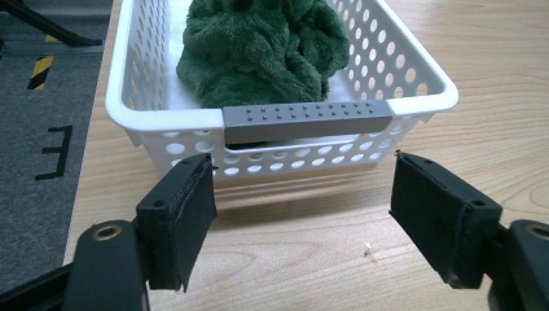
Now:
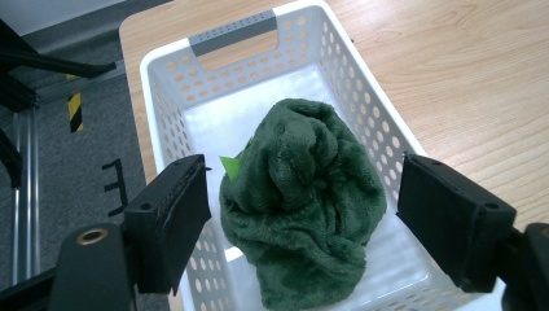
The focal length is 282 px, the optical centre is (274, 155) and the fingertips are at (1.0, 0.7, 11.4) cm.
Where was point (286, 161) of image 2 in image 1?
out of view
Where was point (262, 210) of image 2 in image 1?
[226, 6]
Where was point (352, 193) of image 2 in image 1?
[319, 37]
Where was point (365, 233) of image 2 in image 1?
[325, 70]
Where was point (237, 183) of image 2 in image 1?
out of view
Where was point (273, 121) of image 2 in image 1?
out of view
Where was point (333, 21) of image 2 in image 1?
out of view
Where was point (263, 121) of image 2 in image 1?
out of view
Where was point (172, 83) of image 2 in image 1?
out of view
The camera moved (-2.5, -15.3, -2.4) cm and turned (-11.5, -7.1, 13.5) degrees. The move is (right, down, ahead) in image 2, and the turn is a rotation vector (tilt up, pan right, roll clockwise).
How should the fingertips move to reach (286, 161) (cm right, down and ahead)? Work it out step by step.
Match in image 1: out of view, so can't triangulate
Depth ≈ 16.0 cm
Right of the camera = (x − centre x) × depth ÷ focal length = (286 − 274) × 16.0 ÷ 282 = 0.7 cm
Down from the camera = (y − centre y) × depth ÷ focal length = (161 − 155) × 16.0 ÷ 282 = 0.3 cm
From the fingertips = (right, down, depth) − fingertips = (0.7, 0.3, 16.0) − (1.0, 0.7, 11.4) = (-0.3, -0.4, 4.6) cm
Would the fingertips close on that exact spot? no
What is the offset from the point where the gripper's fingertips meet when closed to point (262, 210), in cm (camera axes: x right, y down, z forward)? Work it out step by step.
Match in image 1: (226, 6)
Lens distortion: small
Corrected for the turn = (226, 6) rotated by (11.5, 7.1, -13.5) degrees = (213, -57)
Parallax in y = -57 − 210 = -267 px
Pixels from centre = -57 − 155 = -212 px
Depth = (focal length × move down − pixels from centre × move ahead) ÷ parallax = (282 × (-15.3) − (-212) × (-2.4)) ÷ (-267) = (-4314.6 − 508.8) ÷ (-267) = -4823.4 ÷ (-267) = 18.1 cm
Right of the camera = (x − centre x) × depth ÷ focal length = (262 − 274) × 18.1 ÷ 282 = -0.8 cm
Down from the camera = (y − centre y) × depth ÷ focal length = (210 − 155) × 18.1 ÷ 282 = 3.5 cm
From the fingertips = (right, down, depth) − fingertips = (-0.8, 3.5, 18.1) − (1.0, 0.7, 11.4) = (-1.8, 2.8, 6.7) cm
Would the fingertips close on that exact spot? no
